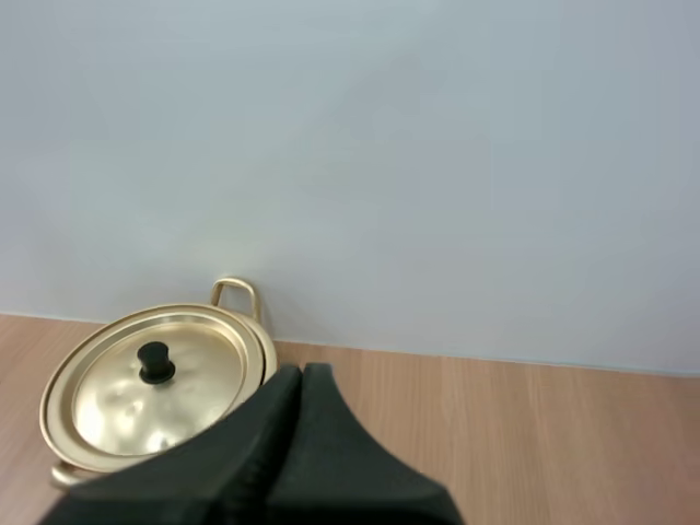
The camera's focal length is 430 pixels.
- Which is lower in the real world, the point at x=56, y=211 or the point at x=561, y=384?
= point at x=561, y=384
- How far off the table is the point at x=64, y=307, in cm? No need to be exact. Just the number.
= 2
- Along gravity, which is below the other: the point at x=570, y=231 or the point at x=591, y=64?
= point at x=570, y=231
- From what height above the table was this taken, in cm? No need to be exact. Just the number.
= 36
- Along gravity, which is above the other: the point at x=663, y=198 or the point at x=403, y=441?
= point at x=663, y=198
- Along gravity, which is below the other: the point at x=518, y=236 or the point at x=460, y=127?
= point at x=518, y=236
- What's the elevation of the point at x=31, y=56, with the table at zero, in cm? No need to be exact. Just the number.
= 30
